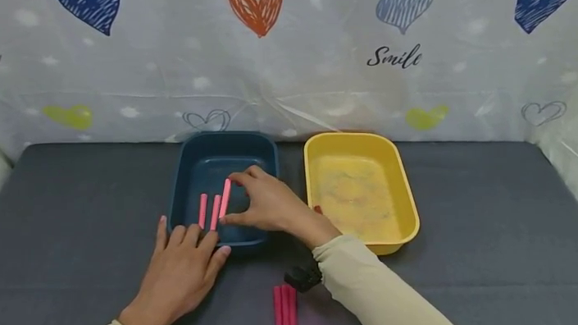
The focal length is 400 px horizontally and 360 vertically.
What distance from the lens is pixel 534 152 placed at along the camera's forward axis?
2.640 feet

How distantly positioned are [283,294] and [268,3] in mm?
437

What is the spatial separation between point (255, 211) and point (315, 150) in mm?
248

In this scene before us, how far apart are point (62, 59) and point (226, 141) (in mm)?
303

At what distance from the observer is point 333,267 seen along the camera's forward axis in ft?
1.572

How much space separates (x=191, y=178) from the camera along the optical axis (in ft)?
2.287

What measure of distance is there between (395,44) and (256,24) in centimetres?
21.0

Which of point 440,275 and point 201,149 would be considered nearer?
point 440,275

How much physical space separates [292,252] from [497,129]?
0.495 meters

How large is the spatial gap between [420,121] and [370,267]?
38.0 cm

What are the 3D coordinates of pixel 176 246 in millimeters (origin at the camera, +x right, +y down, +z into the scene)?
(-148, 123, 536)

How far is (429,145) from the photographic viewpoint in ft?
2.654

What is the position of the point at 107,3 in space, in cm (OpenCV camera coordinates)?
(-22.6, -21.9, 49.5)

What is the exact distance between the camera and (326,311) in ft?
1.833

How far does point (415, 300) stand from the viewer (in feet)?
1.486

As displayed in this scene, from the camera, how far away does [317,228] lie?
50.7 centimetres

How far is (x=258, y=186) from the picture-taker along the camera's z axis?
1.814 ft

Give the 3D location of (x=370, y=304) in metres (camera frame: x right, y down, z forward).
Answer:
(0.093, 0.179, 0.468)

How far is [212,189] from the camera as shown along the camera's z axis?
26.88 inches

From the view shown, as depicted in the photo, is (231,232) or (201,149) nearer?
(231,232)
